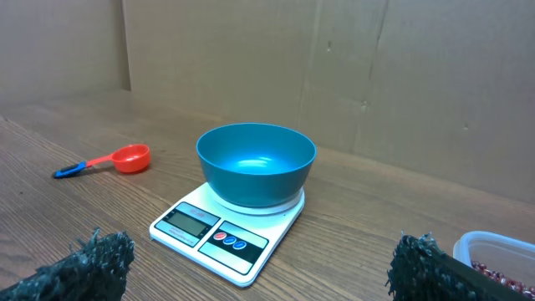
Q1. Rotating the image by a half turn, which half holds the display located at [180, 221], right or left?
A1. right

Q2. To look directly at the display, should a person sharing the camera's viewpoint turn left or right?
A2. left

